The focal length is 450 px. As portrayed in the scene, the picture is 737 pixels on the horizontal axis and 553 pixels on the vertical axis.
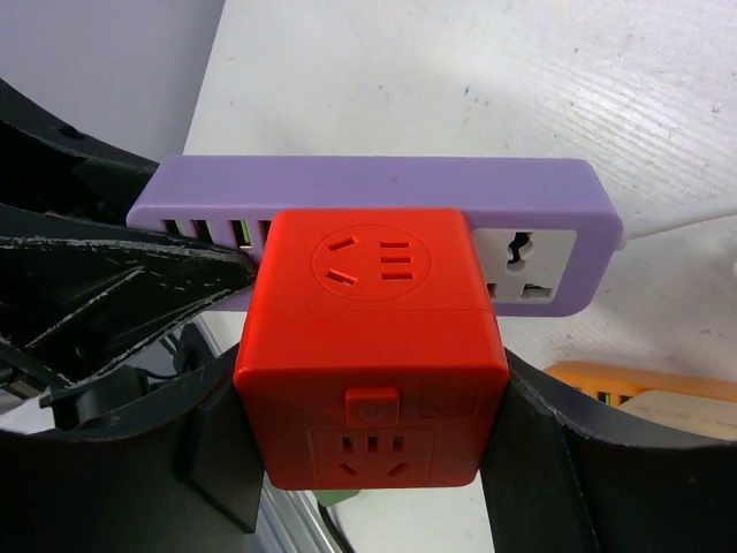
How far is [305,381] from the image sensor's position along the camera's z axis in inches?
3.67

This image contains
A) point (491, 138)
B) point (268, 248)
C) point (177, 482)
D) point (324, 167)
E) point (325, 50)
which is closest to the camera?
point (177, 482)

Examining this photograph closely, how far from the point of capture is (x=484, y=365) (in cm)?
9.4

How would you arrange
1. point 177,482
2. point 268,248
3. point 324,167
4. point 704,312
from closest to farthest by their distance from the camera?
point 177,482, point 268,248, point 324,167, point 704,312

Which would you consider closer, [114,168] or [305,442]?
[305,442]

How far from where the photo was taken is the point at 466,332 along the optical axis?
9.9 cm

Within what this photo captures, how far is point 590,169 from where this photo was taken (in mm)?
147

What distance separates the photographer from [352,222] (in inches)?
4.89

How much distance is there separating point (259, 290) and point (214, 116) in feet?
1.55

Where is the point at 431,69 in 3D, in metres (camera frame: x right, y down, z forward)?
(0.036, -0.143, 0.302)

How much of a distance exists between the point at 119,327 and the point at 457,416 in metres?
0.12

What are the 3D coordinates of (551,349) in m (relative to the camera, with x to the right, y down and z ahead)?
(0.095, 0.036, 0.249)

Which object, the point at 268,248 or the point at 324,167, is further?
the point at 324,167

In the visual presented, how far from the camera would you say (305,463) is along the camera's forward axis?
11.4 centimetres

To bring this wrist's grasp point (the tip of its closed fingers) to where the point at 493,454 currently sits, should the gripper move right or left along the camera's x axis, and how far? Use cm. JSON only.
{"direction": "right", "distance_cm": 3.0}

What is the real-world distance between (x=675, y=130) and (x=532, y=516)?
0.20 m

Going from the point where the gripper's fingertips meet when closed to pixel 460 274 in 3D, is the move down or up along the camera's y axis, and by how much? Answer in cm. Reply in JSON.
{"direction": "up", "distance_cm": 2.0}

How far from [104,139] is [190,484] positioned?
1.919ft

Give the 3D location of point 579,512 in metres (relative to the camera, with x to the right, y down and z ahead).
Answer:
(0.029, 0.033, 0.065)

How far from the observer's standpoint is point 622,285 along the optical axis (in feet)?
0.73

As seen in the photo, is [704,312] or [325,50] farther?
[325,50]

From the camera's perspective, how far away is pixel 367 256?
115mm

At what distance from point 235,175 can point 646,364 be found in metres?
0.20

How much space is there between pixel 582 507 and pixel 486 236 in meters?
0.09

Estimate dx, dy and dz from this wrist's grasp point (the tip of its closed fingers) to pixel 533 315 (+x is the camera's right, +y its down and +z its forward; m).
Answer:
(0.056, -0.007, 0.010)

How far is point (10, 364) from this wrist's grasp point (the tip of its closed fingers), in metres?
0.12

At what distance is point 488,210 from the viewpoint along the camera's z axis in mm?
134
